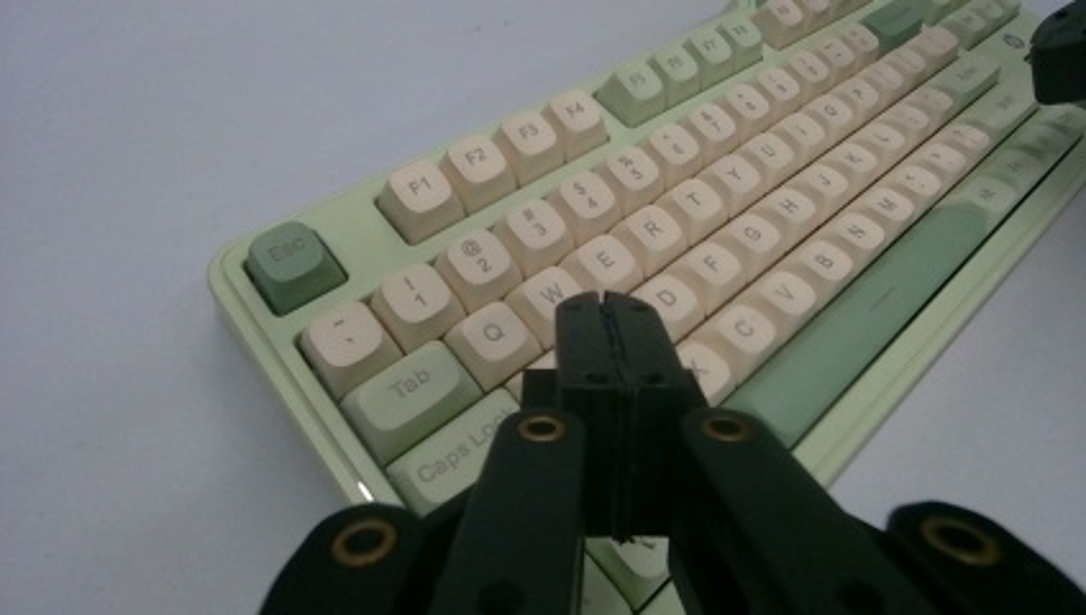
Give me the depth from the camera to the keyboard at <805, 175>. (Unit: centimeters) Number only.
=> 17.9
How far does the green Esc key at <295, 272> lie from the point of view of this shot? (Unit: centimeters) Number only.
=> 13.2
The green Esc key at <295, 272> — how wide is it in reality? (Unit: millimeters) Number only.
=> 19
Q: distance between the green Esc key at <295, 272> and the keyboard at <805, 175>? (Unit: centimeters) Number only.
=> 15.5
